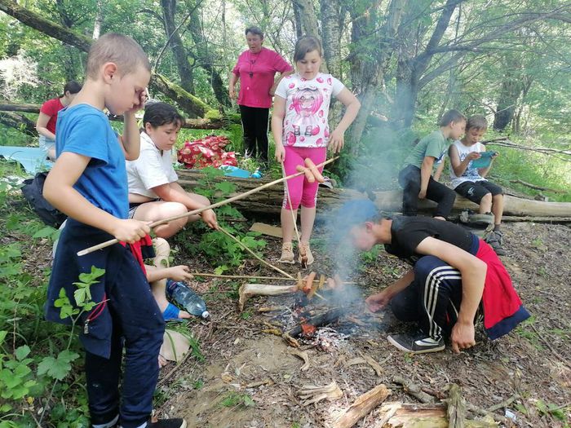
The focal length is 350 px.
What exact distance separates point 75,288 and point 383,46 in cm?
507

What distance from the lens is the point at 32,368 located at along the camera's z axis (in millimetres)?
2035

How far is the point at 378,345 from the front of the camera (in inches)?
105

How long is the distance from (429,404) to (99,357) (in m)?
1.87

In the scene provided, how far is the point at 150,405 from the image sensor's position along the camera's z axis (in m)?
1.86

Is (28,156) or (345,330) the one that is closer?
(345,330)

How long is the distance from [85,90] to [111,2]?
12668mm

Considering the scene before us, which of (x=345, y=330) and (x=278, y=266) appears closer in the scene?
(x=345, y=330)

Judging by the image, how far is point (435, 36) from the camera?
6652mm

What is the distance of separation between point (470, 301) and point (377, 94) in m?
4.28

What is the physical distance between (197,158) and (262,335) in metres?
3.78

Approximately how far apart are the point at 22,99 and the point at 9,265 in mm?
13738

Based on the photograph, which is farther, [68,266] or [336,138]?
[336,138]

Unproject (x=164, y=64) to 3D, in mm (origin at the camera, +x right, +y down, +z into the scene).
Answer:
(-4561, -5621, 13141)

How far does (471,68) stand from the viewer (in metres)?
13.3

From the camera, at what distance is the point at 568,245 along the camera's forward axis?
5145 mm

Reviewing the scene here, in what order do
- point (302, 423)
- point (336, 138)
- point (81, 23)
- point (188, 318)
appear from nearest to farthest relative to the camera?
1. point (302, 423)
2. point (188, 318)
3. point (336, 138)
4. point (81, 23)

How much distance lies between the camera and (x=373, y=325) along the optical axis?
2898mm

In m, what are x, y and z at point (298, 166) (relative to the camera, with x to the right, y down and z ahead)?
(0.12, -0.43, 3.20)

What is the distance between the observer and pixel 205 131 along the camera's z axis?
8.75 m

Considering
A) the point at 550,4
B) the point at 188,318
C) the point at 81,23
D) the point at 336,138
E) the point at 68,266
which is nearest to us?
the point at 68,266

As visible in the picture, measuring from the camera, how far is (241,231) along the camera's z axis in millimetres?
4309

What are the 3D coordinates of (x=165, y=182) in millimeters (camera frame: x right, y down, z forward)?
(-1022, -270, 2965)
